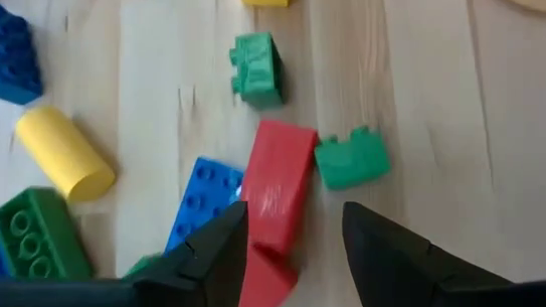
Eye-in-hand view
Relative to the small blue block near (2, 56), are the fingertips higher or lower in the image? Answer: lower
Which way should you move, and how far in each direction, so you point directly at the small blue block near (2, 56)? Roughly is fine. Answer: left by 183 mm, up by 47 mm
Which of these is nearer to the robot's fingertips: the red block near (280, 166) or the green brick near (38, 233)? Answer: the red block
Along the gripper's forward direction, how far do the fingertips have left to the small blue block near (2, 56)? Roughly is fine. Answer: 122 mm
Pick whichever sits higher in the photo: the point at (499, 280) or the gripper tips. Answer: the gripper tips
